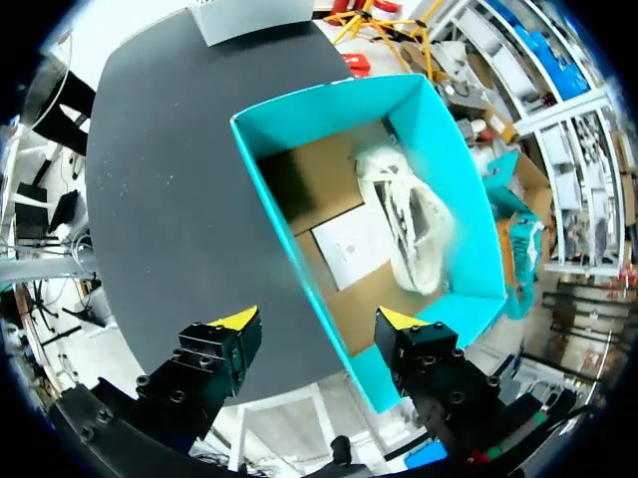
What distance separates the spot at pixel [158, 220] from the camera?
~28.9 centimetres.

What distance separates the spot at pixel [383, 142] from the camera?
~36.4 centimetres.

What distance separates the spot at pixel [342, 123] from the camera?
~31.9 centimetres.

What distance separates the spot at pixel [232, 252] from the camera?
~31.8 centimetres.

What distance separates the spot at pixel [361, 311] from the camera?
~35.4 centimetres.

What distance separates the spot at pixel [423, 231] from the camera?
~30.2 centimetres.

